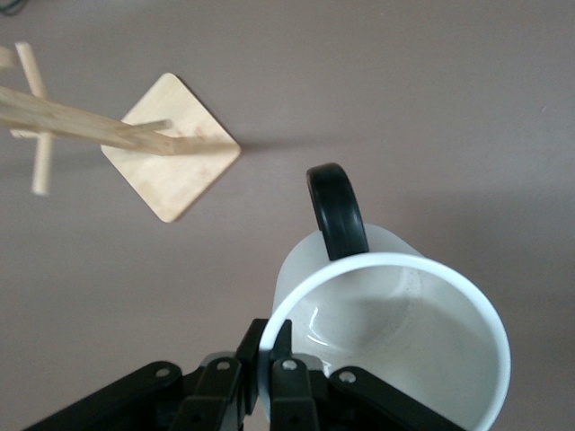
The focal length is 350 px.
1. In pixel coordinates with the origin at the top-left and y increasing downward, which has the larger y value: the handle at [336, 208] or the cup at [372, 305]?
The cup.
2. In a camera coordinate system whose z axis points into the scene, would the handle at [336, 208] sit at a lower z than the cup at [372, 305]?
Yes.
